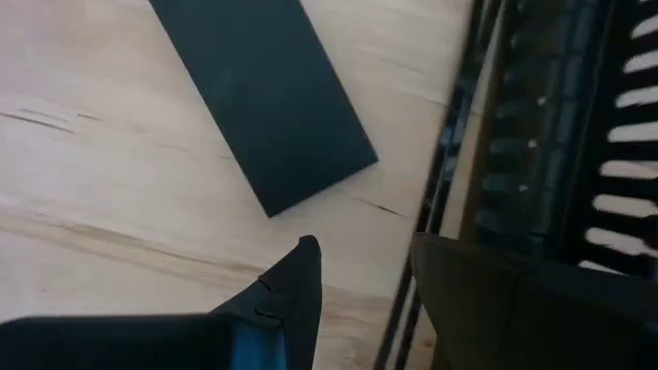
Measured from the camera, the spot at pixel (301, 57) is 5.4 inches away.
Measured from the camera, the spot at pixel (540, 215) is 5.1 inches away.
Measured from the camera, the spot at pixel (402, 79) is 5.7 inches away.
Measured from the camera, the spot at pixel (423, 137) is 5.8 inches away.
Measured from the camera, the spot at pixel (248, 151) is 5.4 inches away.
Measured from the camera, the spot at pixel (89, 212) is 5.6 inches away.
